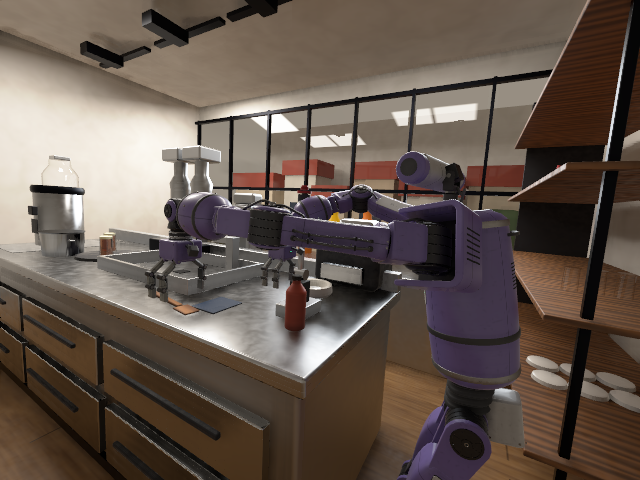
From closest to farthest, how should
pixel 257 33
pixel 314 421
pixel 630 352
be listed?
pixel 314 421, pixel 630 352, pixel 257 33

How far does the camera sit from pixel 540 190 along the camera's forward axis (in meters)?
1.585

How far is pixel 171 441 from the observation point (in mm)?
1243

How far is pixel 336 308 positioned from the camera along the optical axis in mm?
1425

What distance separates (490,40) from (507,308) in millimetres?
3613

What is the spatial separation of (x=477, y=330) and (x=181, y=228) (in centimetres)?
78.3

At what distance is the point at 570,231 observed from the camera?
2.566 m

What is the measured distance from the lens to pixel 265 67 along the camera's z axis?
396.5 centimetres

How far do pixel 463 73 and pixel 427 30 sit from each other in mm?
835

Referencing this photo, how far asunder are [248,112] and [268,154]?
0.981 meters

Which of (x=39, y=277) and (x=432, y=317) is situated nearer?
(x=432, y=317)

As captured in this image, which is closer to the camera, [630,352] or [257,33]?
[630,352]

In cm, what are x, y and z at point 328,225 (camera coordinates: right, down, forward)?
(1.8, -3.1, 61.3)

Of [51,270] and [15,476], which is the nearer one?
[15,476]

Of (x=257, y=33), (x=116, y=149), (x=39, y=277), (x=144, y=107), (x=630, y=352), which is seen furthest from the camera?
(x=144, y=107)

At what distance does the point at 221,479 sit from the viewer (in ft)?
3.592

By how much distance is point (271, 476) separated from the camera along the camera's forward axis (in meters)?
0.964

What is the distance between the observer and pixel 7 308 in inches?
81.20

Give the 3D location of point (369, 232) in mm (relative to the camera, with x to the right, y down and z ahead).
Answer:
(106, -16, 607)

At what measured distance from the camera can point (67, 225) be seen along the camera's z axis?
267.1 centimetres

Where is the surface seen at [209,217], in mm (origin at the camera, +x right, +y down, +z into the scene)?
(-265, -54, 683)

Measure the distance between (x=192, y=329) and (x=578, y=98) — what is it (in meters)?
2.238

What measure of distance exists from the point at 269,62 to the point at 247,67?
1.258 ft
